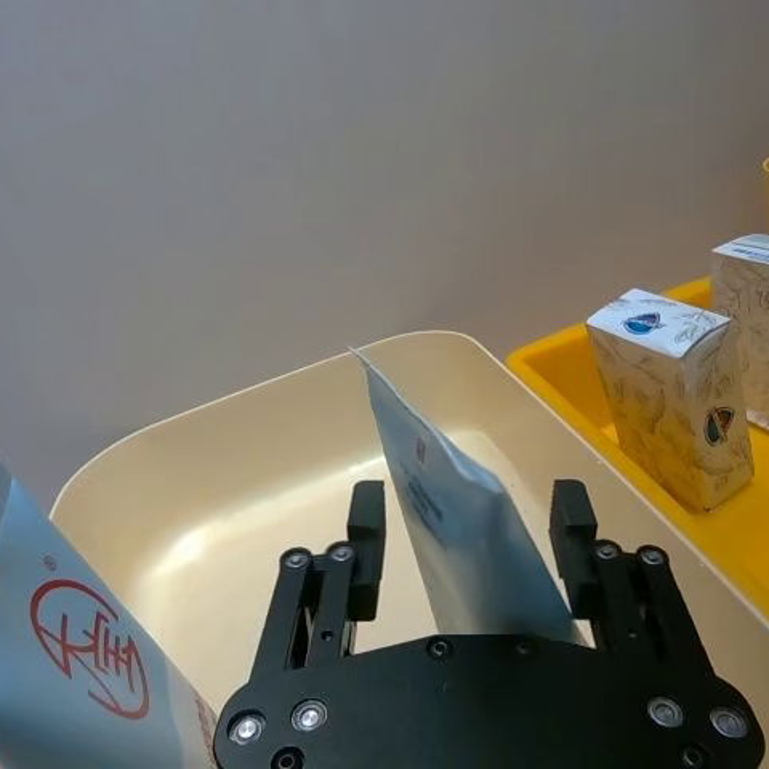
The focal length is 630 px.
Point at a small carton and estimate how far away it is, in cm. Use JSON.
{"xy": [665, 351], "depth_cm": 26.8}
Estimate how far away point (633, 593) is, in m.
0.150
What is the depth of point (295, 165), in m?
0.352
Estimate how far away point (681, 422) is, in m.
0.285
